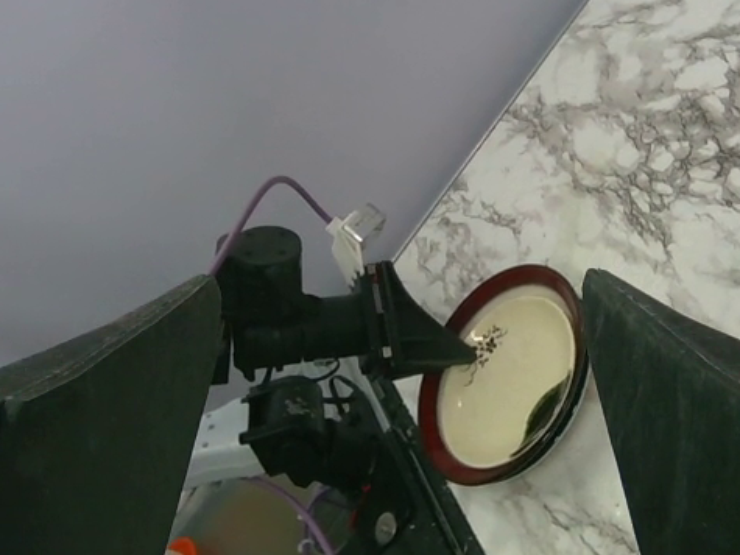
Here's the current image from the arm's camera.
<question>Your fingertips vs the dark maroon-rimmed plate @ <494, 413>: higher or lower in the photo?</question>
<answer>Higher</answer>
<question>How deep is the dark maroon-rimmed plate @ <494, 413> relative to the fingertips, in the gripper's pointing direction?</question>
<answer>~121 millimeters</answer>
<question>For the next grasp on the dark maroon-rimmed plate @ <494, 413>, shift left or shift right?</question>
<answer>Right</answer>
